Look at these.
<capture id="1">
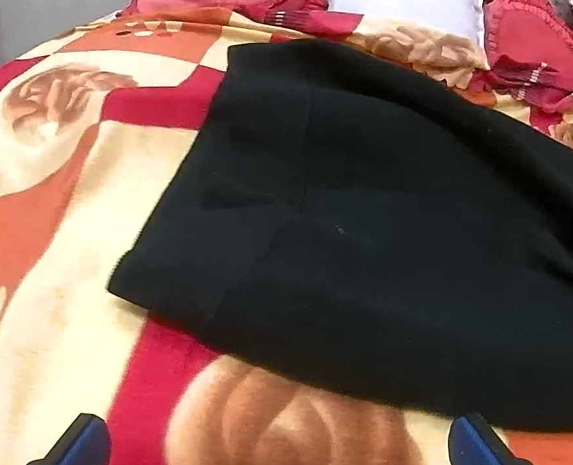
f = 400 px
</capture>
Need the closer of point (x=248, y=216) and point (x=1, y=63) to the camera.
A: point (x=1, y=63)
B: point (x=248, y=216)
B
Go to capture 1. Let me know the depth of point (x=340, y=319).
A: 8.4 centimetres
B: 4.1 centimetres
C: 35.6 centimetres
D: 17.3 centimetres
D
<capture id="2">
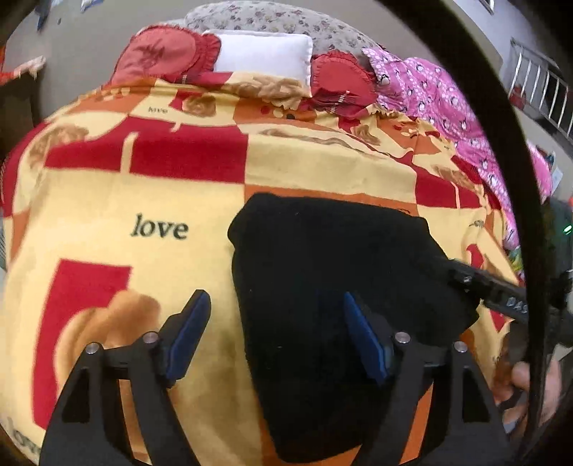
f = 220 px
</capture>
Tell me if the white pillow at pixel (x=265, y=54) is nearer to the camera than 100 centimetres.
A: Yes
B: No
A
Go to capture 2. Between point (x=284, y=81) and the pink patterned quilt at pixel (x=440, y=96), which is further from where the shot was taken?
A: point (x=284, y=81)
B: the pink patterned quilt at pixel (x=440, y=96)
B
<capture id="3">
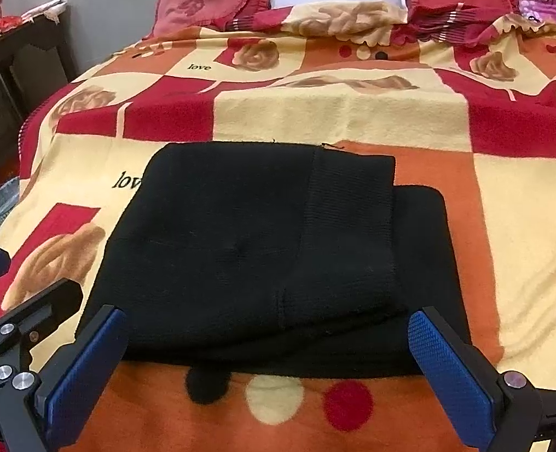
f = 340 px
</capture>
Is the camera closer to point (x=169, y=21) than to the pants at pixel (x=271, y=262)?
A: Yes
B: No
B
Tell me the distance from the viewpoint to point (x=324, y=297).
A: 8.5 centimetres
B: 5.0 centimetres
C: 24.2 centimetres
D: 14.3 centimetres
D
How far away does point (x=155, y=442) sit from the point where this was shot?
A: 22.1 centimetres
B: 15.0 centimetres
B
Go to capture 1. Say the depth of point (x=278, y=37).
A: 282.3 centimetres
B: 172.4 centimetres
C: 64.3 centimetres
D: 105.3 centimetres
C
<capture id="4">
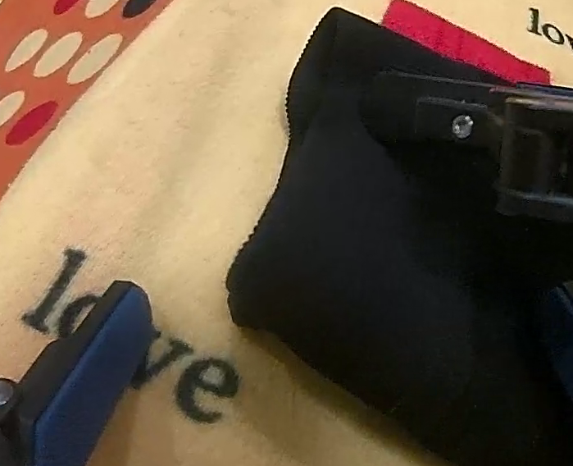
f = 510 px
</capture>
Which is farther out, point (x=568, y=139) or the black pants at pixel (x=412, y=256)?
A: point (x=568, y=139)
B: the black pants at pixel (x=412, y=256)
B
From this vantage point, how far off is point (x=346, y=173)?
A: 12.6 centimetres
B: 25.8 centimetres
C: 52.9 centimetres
A
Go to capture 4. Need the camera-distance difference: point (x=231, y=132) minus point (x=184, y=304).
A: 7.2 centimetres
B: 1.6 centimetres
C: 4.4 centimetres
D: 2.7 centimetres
D
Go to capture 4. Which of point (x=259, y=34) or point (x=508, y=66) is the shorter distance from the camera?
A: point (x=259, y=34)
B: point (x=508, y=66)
A
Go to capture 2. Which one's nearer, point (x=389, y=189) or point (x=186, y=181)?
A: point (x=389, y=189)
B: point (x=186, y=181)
B
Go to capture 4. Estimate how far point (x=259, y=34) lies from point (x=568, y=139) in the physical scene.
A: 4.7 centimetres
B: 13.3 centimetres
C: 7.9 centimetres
B
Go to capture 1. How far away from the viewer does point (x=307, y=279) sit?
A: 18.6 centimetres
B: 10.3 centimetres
A
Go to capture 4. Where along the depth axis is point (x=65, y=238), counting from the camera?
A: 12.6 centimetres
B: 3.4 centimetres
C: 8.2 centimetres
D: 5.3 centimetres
A
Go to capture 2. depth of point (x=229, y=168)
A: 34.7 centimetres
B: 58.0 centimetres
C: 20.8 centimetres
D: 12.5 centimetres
C
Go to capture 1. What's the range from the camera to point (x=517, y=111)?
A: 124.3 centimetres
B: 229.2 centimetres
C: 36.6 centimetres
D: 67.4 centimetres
D
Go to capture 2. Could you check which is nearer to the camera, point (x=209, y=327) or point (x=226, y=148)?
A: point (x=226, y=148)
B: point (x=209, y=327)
B
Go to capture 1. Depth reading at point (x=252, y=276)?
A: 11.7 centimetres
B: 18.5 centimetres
B
